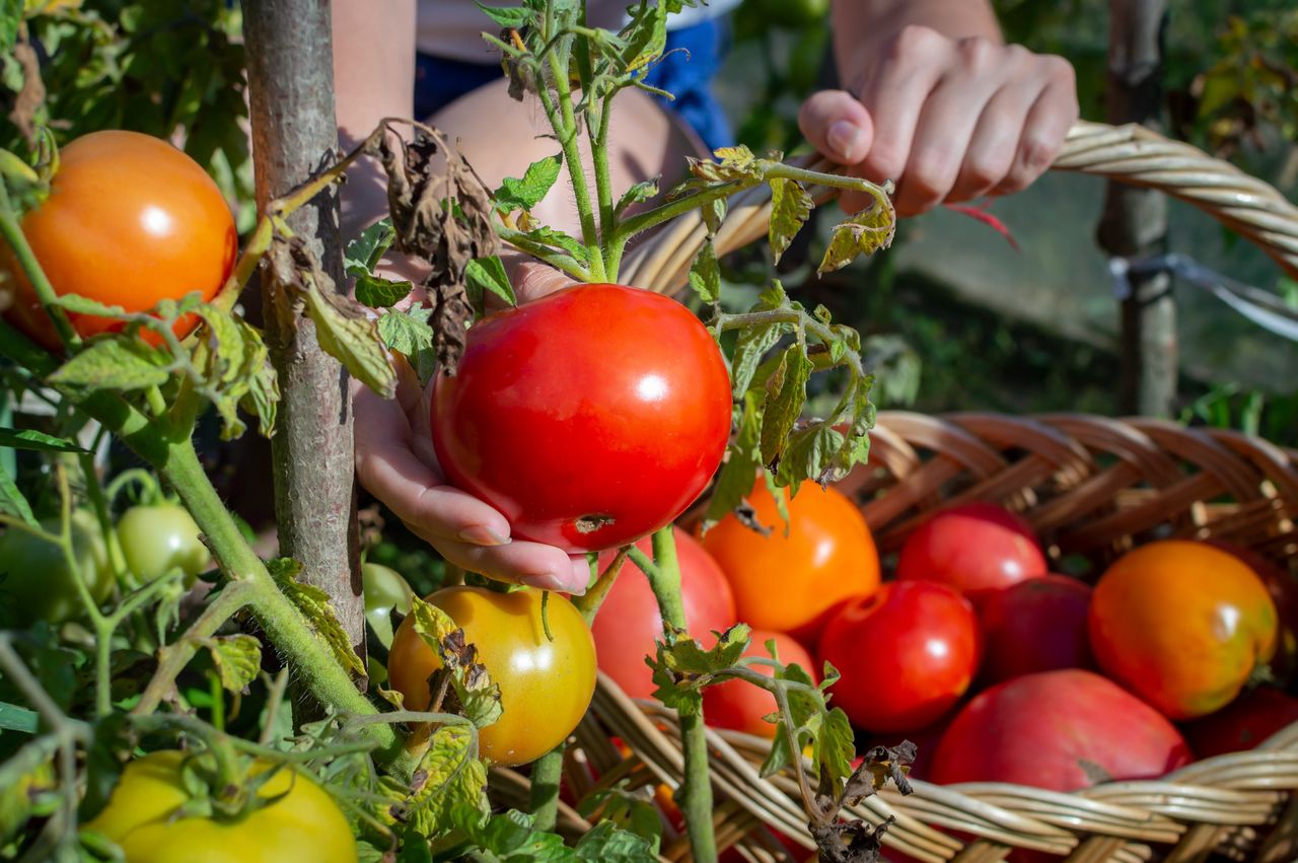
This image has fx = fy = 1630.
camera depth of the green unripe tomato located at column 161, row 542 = 25.5 inches.
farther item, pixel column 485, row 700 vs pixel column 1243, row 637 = Pixel column 1243, row 637.
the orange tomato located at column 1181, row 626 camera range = 27.5 inches.
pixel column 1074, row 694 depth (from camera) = 26.3 inches.
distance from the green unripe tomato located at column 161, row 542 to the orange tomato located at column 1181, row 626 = 16.8 inches.
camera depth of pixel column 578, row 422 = 16.5 inches.
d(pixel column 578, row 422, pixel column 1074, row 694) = 13.0 inches.
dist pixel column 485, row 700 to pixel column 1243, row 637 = 15.7 inches.
